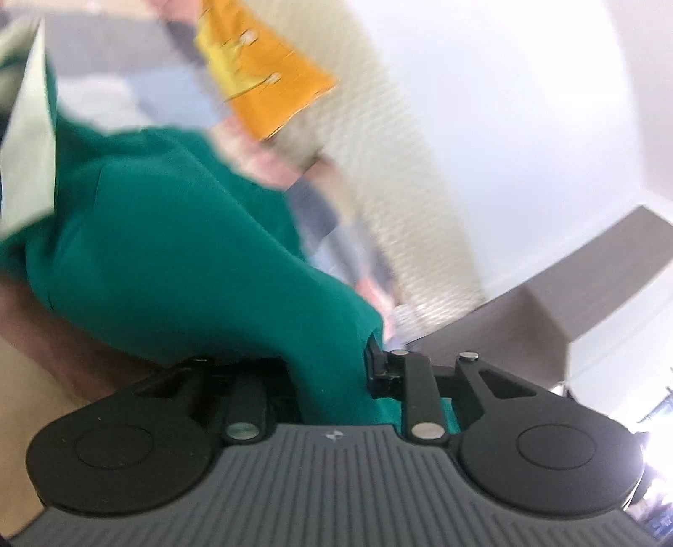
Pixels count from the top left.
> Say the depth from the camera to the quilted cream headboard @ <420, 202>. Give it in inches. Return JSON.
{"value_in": 49.6}
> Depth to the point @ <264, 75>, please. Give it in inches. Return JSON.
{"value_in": 32.0}
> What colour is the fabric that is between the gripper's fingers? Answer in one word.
Green
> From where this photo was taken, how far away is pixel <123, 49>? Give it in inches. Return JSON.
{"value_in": 13.4}
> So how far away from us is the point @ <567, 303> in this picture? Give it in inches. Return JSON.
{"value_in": 50.2}
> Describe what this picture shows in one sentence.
A black and grey gripper holds a piece of green fabric over a patchwork-patterned cover, with an orange and yellow cloth item and a textured cream surface behind it.
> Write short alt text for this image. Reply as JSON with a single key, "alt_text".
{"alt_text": "Close-up of a robot gripper grasping green cloth above a patchwork cover"}
